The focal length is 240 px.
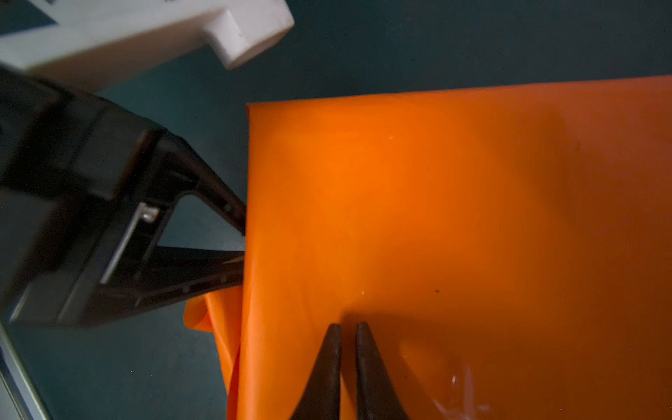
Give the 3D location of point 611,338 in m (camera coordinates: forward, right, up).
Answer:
(0.096, 0.111, -0.050)

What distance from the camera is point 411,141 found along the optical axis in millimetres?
110

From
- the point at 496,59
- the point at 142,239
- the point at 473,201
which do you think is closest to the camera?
the point at 142,239

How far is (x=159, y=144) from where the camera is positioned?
0.08 metres

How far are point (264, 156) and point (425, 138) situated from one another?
0.08m

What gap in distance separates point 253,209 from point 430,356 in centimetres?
9.6

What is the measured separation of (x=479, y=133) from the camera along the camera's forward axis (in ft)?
0.36

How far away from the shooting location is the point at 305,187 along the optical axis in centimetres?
10.9

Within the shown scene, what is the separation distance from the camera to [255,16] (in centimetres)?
8.7

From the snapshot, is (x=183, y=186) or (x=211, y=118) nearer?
(x=183, y=186)

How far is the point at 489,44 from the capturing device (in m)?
0.18

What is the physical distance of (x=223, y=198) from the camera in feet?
0.35

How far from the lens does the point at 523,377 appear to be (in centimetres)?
9.5

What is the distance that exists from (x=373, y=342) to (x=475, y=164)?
84mm

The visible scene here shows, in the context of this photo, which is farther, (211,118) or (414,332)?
(211,118)

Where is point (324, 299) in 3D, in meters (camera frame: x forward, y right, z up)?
(0.102, -0.006, -0.037)

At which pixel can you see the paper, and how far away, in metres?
(436, 218), 0.104 metres

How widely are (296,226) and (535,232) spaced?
10.4 centimetres
